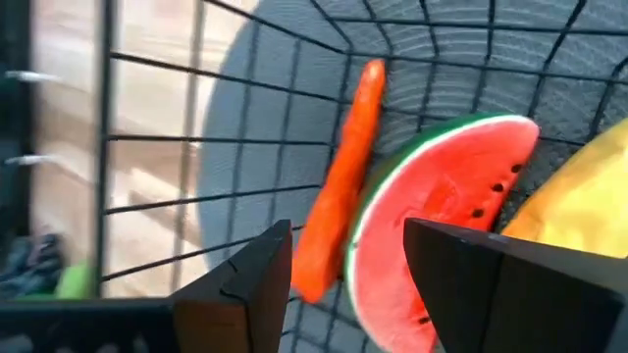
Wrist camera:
The fingertips would draw even with the chili at 339,186 after a forward move of 6.9 cm.
